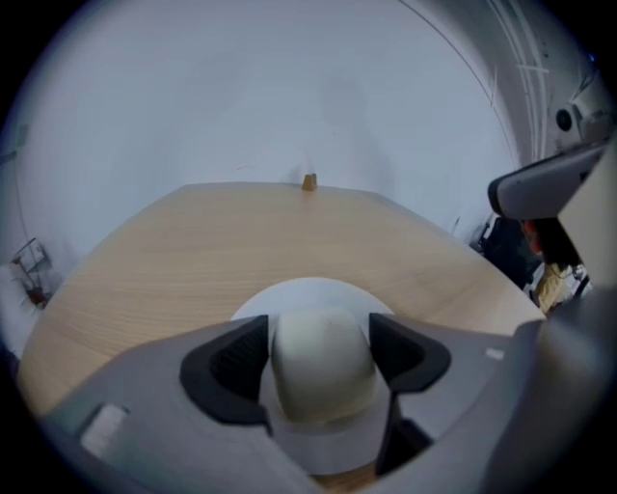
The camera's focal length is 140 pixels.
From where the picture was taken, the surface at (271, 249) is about 8.2 inches away.
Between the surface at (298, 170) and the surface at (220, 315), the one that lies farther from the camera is the surface at (298, 170).
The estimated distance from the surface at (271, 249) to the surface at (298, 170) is 20.2 inches.
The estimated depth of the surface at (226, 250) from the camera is 7.5 inches.
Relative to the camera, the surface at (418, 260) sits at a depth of 9.3 inches.
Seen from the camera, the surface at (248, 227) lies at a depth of 9.9 inches.
